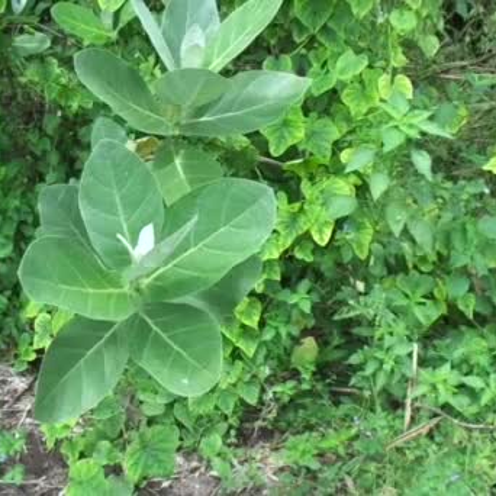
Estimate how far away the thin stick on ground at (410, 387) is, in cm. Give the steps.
Edge pixels: (416, 342), (405, 432)
True size ≈ 22.2 cm
Size in pixels = √((416 - 405)² + (432 - 342)²) = 91 px
Focal length ≈ 940 px
Depth = focal length × true size / size in pixels = 940 × 22.2 / 91 = 229.3 cm
